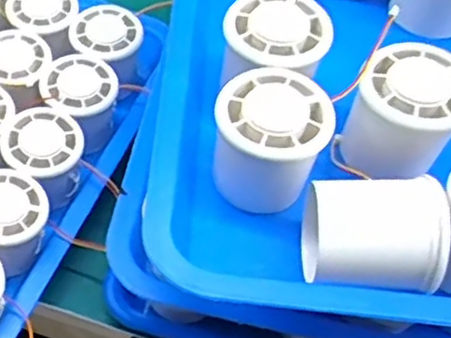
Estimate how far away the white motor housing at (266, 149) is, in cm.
35.0
